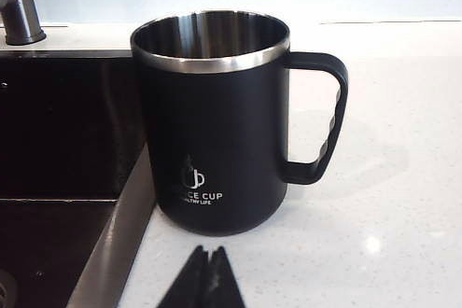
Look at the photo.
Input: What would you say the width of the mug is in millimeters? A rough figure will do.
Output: 106 mm
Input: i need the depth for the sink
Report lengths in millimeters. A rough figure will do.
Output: 530 mm
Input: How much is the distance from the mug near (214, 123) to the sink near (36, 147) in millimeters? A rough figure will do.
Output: 414 mm
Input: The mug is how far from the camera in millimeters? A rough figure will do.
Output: 202 mm
